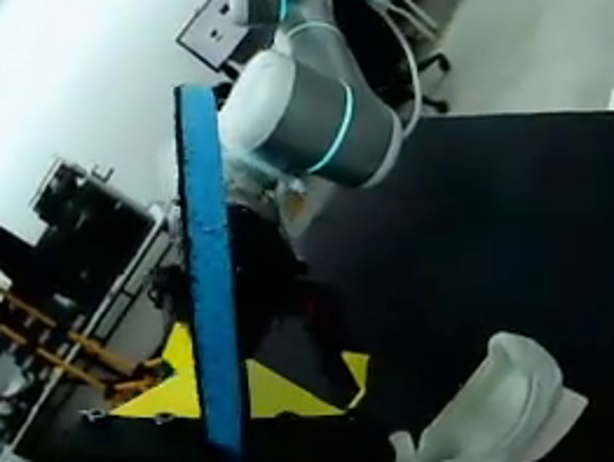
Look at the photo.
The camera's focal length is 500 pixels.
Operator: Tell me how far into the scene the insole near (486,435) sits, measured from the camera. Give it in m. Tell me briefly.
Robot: Roughly 0.40 meters from the viewpoint.
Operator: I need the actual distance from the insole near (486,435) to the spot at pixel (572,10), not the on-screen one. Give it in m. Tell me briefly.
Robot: Around 2.14 meters.
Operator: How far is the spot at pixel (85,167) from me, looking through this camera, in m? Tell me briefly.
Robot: Somewhere near 2.87 meters.
